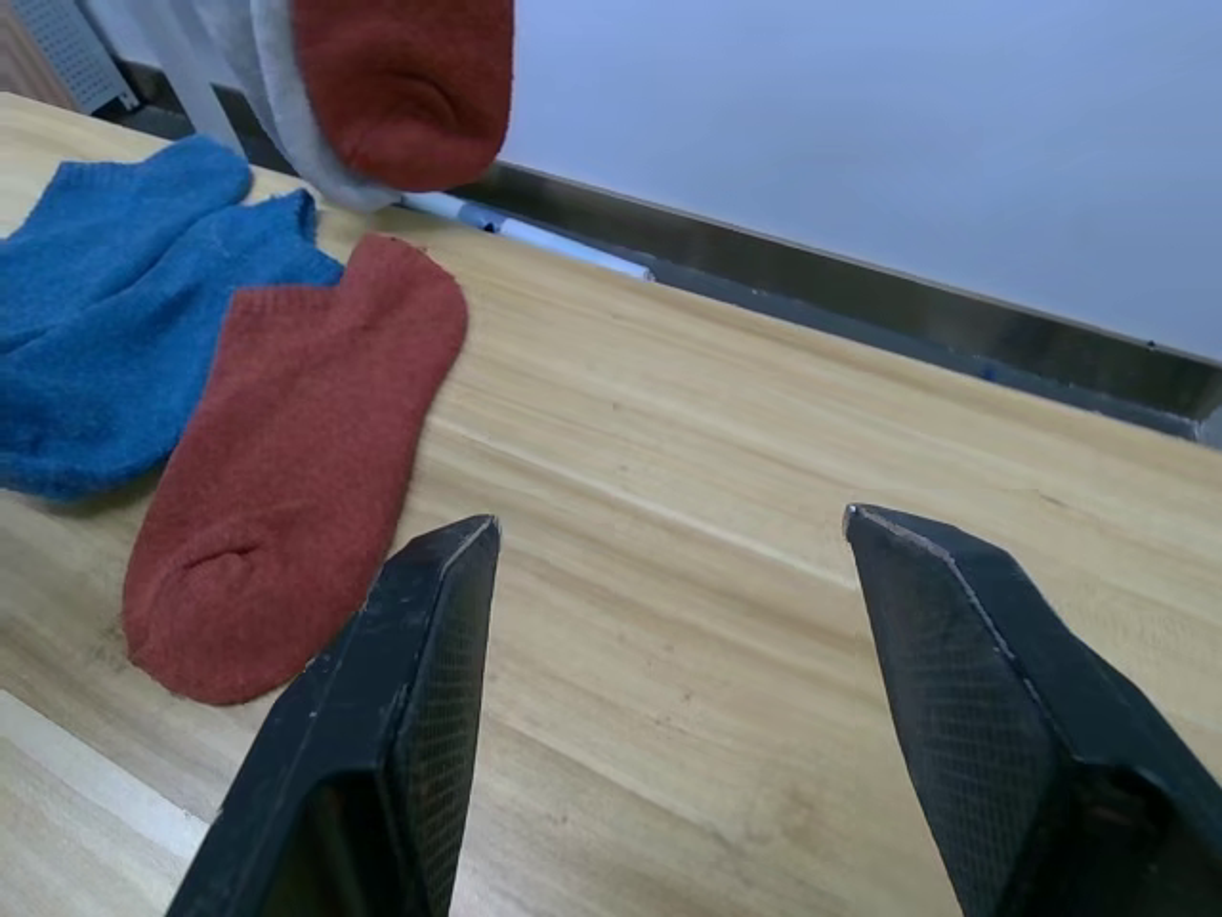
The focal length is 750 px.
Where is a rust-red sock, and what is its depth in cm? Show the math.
Pixel: (277, 501)
Endpoints: (188, 426), (399, 511)
Size in the image = √((399 - 188)² + (511 - 426)²) = 227 px
Real size ≈ 7.8 cm
Distance from the camera = focal length · real size / size in the image = 750 · 7.8 / 227 = 25.8 cm
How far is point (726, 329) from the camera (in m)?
0.29
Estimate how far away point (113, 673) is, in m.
0.22
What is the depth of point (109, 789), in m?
0.20
